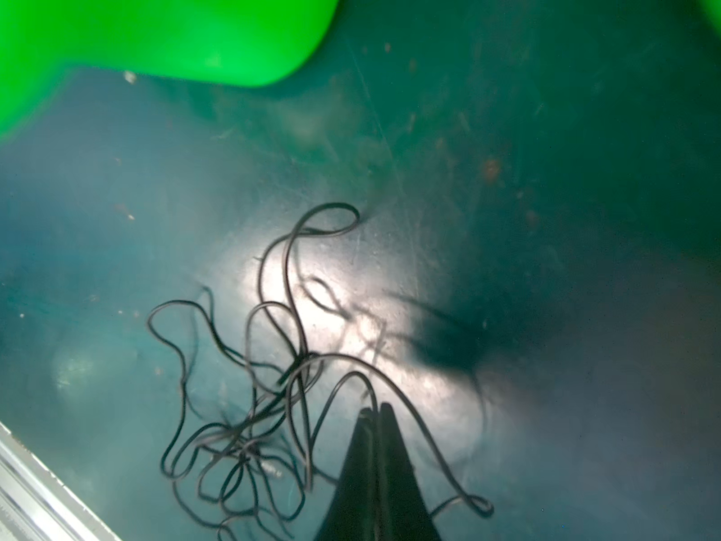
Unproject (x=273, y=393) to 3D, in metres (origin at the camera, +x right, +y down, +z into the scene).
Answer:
(-0.042, 0.055, 0.150)

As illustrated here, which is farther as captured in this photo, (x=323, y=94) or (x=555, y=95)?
(x=323, y=94)

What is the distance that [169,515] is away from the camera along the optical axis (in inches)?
7.66

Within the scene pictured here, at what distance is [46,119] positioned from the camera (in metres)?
0.170

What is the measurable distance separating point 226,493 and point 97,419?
101 millimetres

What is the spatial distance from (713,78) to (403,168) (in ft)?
0.293

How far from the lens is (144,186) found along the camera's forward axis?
0.154 meters

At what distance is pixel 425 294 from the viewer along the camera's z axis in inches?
4.62

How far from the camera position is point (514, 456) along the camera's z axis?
118 mm

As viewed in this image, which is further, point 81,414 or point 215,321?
point 81,414

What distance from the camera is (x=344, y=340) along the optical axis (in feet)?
0.434

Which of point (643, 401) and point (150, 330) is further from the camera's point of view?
point (150, 330)

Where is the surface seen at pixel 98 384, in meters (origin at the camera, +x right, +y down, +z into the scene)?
(-0.161, 0.065, 0.195)

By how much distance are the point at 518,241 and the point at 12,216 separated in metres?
0.290

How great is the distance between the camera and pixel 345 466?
0.073 metres

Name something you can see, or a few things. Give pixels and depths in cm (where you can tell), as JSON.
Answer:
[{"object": "black cables", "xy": [296, 366]}, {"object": "table mat", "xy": [591, 235], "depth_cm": 9.6}]

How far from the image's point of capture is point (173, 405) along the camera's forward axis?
0.176m

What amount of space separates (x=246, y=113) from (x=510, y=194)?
4.37 inches
